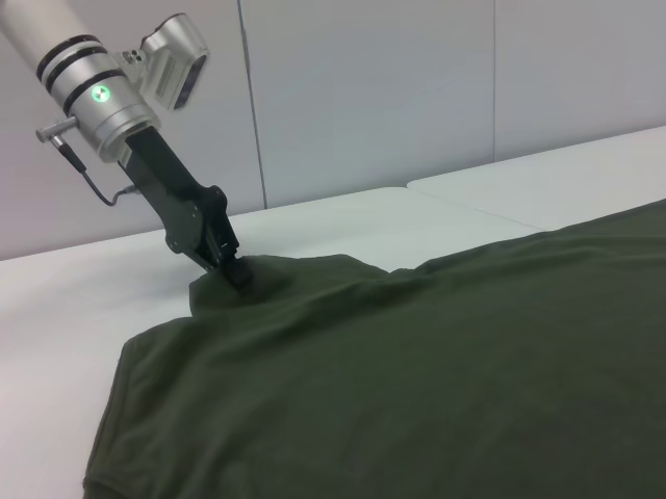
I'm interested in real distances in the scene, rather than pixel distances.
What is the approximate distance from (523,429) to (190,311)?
311 mm

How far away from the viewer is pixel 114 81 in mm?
524

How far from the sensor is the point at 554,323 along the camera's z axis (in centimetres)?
44.9

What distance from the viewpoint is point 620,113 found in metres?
1.10

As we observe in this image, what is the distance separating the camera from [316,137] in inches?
34.29

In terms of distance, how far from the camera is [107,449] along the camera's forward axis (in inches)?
13.66

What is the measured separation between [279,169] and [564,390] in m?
0.57

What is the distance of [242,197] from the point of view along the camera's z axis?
849mm

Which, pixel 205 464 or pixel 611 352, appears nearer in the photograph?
pixel 205 464

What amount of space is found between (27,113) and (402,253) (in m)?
0.45

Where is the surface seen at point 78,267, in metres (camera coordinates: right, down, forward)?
(-0.283, 0.019, 0.689)

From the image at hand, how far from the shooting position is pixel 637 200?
0.74m

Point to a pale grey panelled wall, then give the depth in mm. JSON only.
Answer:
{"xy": [365, 94], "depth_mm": 884}

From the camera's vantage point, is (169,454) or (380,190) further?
(380,190)

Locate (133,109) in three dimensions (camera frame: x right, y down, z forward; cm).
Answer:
(-17.1, -11.7, 52.7)

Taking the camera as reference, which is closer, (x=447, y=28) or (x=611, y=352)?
(x=611, y=352)

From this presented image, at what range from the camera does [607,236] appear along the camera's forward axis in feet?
2.04

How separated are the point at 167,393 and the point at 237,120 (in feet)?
1.63
